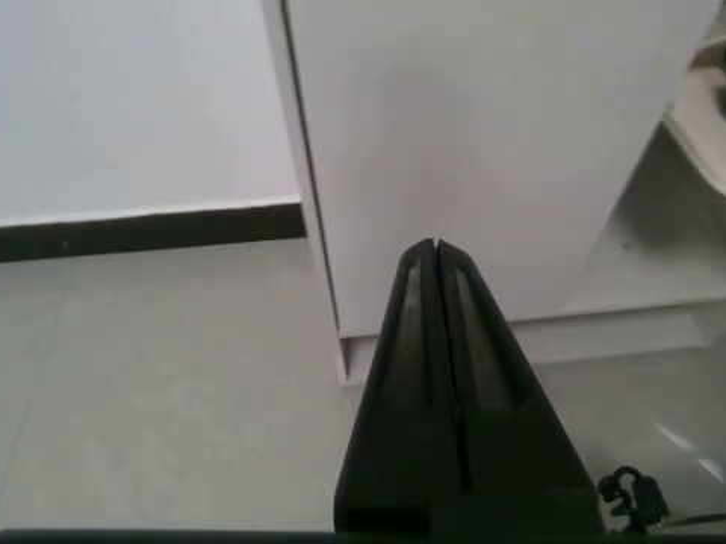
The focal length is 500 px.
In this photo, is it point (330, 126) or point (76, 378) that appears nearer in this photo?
point (330, 126)

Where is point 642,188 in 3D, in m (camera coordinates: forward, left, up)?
(0.571, -0.333, 0.101)

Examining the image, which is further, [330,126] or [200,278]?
[200,278]

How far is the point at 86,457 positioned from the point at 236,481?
16.9cm

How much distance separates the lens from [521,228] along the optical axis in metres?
0.377

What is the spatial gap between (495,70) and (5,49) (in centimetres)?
47.9

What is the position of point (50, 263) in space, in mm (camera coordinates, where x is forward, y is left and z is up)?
(696, 425, 11)

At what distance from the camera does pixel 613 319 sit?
2.004 ft

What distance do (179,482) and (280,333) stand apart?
199 mm

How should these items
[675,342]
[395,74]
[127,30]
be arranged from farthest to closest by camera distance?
[675,342] → [127,30] → [395,74]

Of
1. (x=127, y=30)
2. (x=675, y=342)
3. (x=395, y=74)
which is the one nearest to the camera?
(x=395, y=74)

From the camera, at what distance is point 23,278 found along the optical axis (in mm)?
682

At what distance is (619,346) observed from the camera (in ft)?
1.972

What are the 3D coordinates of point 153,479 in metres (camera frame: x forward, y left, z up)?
(0.536, 0.224, -0.222)

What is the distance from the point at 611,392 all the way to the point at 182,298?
21.89 inches

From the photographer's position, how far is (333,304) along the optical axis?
1.437 feet

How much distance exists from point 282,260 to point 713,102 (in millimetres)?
516

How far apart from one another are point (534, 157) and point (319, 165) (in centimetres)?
14.0

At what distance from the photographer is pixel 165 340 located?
2.060 feet

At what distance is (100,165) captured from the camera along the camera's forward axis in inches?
23.51

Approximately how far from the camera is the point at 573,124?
11.85 inches

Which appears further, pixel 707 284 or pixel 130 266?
pixel 130 266

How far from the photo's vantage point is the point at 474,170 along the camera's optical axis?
0.325 m
